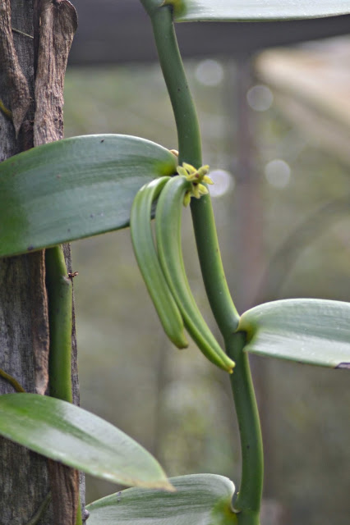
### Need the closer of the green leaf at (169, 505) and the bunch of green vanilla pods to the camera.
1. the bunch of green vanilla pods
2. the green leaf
1

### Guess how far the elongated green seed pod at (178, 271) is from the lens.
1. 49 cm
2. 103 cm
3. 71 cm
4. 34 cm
1

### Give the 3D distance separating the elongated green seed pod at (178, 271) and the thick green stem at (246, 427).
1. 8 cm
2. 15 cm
2

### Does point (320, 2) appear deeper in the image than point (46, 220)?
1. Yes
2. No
1

